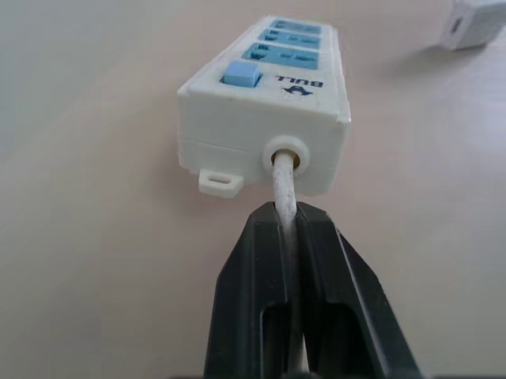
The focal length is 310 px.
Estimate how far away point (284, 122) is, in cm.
10.4
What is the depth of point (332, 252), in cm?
6.8
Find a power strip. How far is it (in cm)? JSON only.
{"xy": [269, 96], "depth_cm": 10.5}
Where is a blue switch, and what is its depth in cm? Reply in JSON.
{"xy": [243, 74], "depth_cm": 10.8}
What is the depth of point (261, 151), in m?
0.11
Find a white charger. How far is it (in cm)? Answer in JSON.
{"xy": [475, 23], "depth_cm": 24.9}
